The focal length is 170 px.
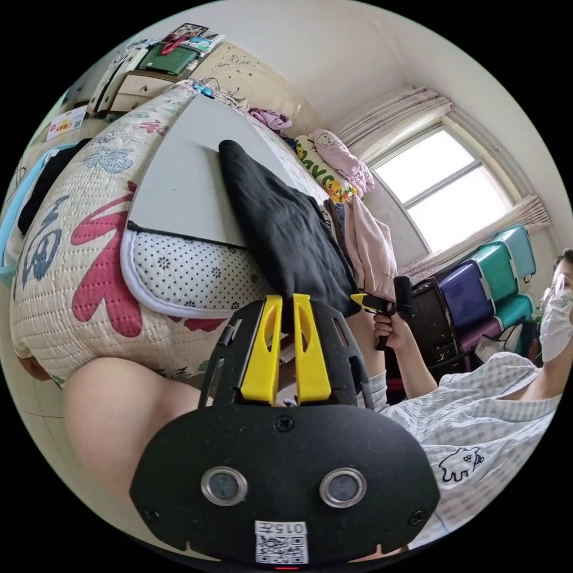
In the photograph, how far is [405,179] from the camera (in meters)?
1.640

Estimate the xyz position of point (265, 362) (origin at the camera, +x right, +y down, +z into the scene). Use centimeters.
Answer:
(-1.1, 3.2, 7.3)

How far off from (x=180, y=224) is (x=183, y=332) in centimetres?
11.3

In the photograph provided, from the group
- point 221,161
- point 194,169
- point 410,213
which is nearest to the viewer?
point 194,169

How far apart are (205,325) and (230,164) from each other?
0.866ft

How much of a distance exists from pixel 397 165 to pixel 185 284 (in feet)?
9.478

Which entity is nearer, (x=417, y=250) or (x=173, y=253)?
(x=173, y=253)

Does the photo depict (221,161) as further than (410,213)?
No

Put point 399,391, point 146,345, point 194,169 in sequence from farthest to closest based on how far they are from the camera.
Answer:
point 399,391 → point 194,169 → point 146,345

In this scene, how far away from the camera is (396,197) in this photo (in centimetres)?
165.6

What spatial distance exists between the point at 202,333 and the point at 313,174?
176.4 centimetres

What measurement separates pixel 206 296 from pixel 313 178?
1.560 m

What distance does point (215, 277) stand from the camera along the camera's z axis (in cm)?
16.8

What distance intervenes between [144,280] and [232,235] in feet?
0.390

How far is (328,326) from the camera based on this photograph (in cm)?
9.2

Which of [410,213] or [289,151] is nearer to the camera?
[289,151]

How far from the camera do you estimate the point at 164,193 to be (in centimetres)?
14.5

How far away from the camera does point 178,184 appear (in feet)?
0.533

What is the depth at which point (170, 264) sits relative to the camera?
0.130 m

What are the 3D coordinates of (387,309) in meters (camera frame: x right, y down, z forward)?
(0.233, 0.041, 0.358)

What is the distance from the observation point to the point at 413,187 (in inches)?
62.73

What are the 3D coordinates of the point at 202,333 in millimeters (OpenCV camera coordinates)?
(-98, 47, 171)

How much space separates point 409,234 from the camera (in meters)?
1.552
